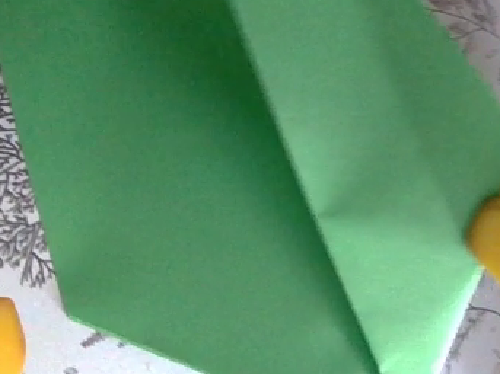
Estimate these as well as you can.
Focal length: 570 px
Operator: Am I, at my fingertips, closer than 20 cm to the green sheet seen at (264, 149)? Reply YES or NO.
Robot: YES
